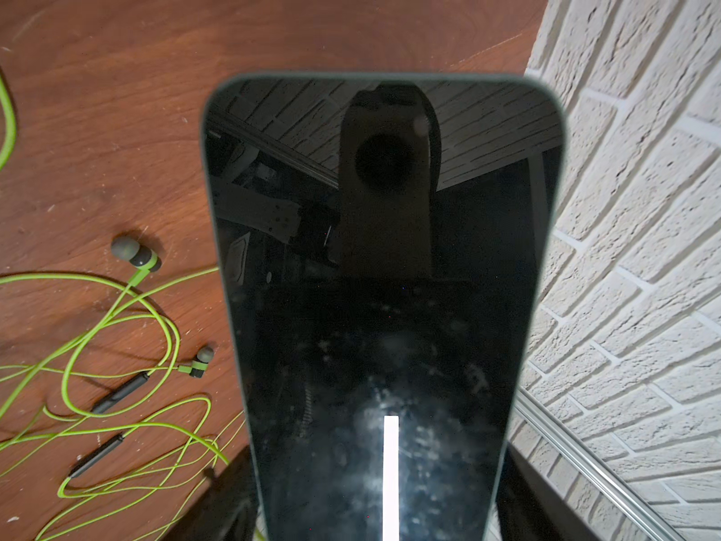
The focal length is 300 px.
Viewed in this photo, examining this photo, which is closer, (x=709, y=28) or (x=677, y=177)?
(x=709, y=28)

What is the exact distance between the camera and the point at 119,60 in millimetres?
136

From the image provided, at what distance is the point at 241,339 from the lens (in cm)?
6.8

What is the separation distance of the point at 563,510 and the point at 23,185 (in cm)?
21.9

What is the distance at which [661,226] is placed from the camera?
332 mm

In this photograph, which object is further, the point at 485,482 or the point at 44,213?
the point at 44,213

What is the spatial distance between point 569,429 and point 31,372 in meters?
0.843

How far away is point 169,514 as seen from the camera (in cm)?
40.7

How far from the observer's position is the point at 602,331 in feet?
1.499

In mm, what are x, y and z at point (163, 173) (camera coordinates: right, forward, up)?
(-106, 171, 49)

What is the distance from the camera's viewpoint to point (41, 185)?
5.62 inches

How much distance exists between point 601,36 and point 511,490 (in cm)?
41.1

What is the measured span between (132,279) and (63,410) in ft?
0.343

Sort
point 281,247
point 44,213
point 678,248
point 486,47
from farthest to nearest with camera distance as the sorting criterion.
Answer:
point 678,248, point 486,47, point 44,213, point 281,247

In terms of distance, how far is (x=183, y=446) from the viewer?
1.094ft

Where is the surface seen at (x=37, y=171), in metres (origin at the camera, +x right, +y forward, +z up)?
(-0.138, 0.139, 0.040)

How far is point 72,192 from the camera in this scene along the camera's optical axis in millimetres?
151

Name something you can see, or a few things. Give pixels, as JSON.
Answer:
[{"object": "held phone", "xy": [383, 304]}]
